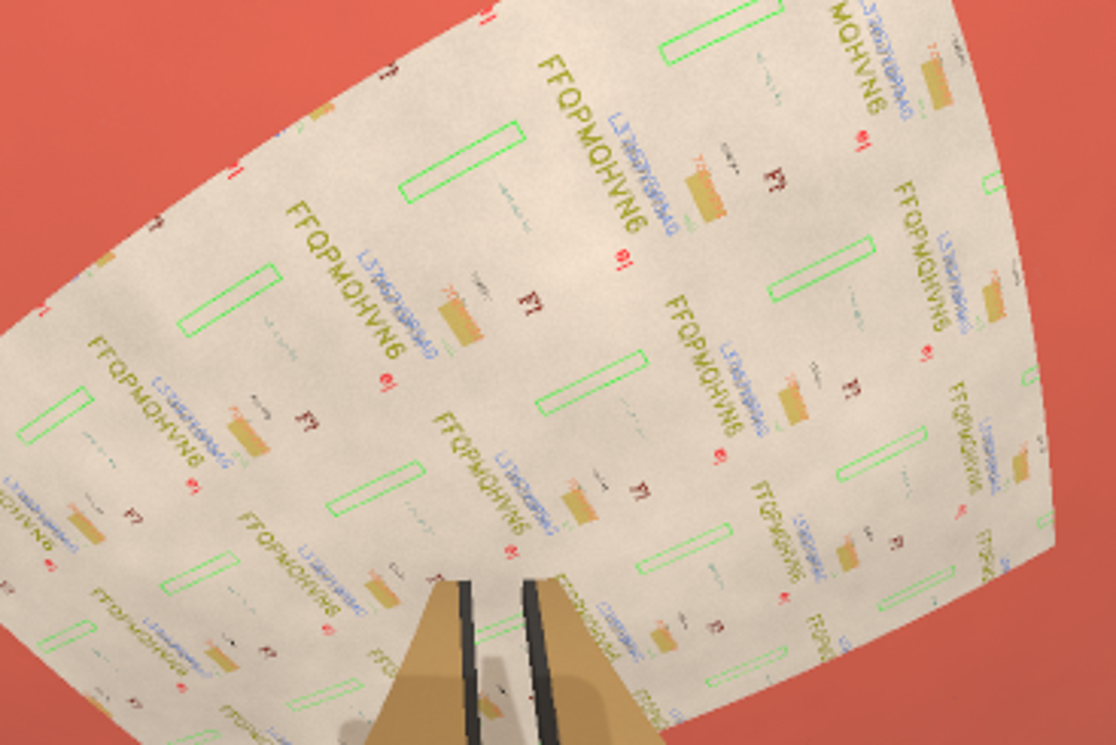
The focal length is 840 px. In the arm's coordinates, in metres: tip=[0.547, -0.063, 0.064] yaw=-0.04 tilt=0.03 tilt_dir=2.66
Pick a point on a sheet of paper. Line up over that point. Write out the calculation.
Sheet of paper: pixel (530, 363)
Spot straight below the gripper: (483, 374)
Offset right in the picture ≈ 0.010 m
Offset up in the picture ≈ 0.003 m
Picture right, in the arm's axes = (cos(yaw), sin(yaw)) = (cos(-0.04), sin(-0.04)) = (0.999, -0.040)
Picture up, in the arm's axes = (-sin(yaw), cos(yaw)) = (0.040, 0.999)
Move = offset right × picture right + offset up × picture up = 0.010 × (0.999, -0.040) + 0.003 × (0.040, 0.999) = (0.010, 0.003) m
Target = tip + move = (0.547, -0.063) + (0.010, 0.003) = (0.557, -0.060) m
Length of the move = √(0.010² + 0.003²) = 0.010 m
Lined up before moving (within 0.02 m)? 0.010 < 0.02, so yes
